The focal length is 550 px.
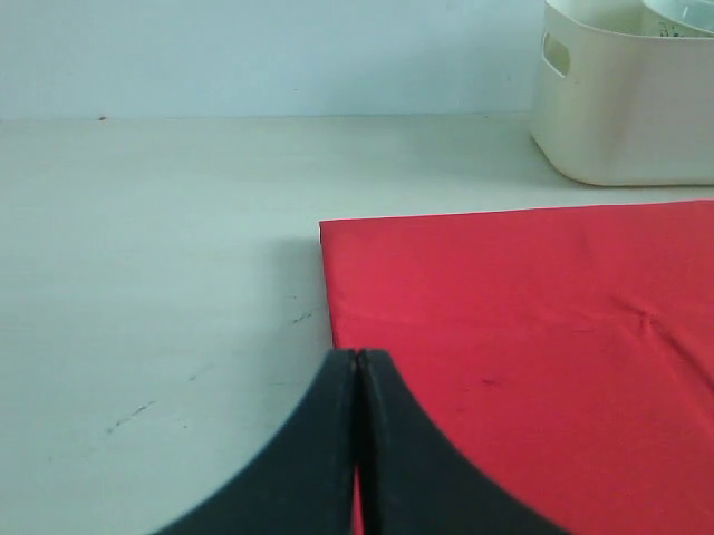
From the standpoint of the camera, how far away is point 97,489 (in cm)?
27.6

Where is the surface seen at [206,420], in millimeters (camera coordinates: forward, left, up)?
(309, 83, -100)

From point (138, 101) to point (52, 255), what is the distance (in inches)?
10.65

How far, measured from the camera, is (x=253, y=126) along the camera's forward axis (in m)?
0.635

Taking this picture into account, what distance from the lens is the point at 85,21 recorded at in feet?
1.927

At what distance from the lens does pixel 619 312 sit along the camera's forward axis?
14.04 inches

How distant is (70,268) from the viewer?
1.381 feet

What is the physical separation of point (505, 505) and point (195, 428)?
27.2cm

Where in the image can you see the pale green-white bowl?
[674, 12]

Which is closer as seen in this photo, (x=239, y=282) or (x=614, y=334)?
(x=614, y=334)

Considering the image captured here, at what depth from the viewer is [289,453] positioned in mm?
76

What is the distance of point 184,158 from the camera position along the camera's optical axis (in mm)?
570

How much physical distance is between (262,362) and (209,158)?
0.963 feet

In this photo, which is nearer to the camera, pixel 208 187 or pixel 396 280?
pixel 396 280

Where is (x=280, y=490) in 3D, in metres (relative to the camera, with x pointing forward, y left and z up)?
(0.067, 0.009, -0.030)

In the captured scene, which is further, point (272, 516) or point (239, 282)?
point (239, 282)

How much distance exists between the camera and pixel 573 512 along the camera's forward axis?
257 mm

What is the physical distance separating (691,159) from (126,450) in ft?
1.656
